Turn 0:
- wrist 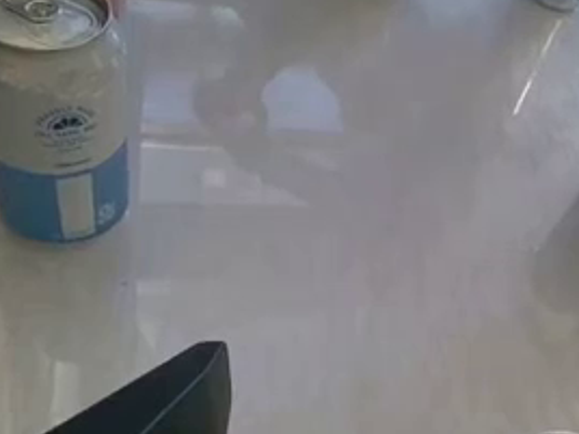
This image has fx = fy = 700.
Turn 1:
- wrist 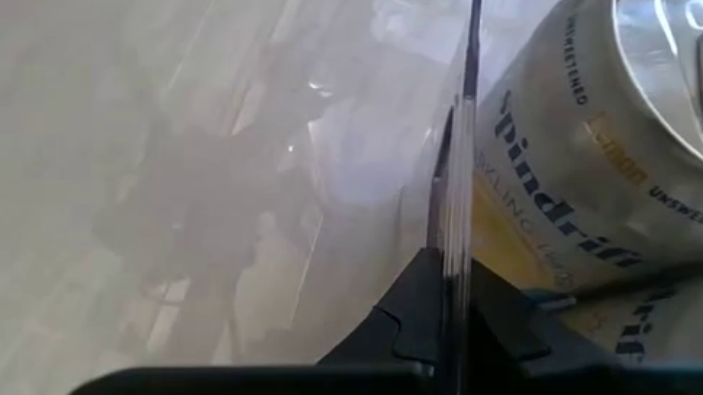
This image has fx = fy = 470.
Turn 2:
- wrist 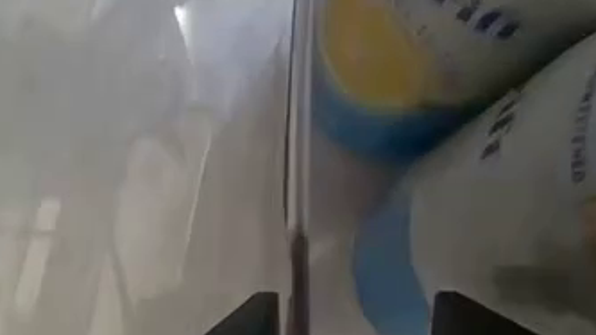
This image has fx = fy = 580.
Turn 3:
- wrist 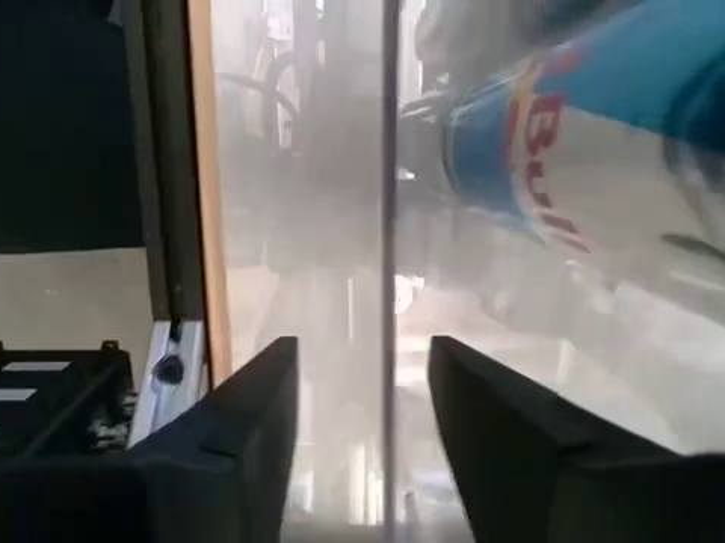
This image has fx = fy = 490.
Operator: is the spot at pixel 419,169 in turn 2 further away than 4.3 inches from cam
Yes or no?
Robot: Yes
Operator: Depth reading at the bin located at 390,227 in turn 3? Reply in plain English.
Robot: Depth: 7.9 inches.
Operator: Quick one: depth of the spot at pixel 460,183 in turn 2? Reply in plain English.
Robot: Roughly 4.8 inches from the viewpoint.
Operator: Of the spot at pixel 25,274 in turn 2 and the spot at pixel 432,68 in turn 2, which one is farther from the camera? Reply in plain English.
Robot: The spot at pixel 25,274 in turn 2 is further away.
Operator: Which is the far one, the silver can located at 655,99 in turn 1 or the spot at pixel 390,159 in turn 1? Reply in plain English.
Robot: It would be the spot at pixel 390,159 in turn 1.
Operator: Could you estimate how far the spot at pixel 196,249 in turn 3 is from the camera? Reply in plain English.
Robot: 6.9 inches.
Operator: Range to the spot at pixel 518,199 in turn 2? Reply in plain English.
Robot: The spot at pixel 518,199 in turn 2 sits about 4.0 inches away.
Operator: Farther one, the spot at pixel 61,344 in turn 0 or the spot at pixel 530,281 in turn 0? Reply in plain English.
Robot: The spot at pixel 530,281 in turn 0 is further.
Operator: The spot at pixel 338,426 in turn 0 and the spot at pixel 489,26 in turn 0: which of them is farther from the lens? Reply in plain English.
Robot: The farther one is the spot at pixel 489,26 in turn 0.
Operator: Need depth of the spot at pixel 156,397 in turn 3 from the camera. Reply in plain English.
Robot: Its depth is about 6.8 inches.
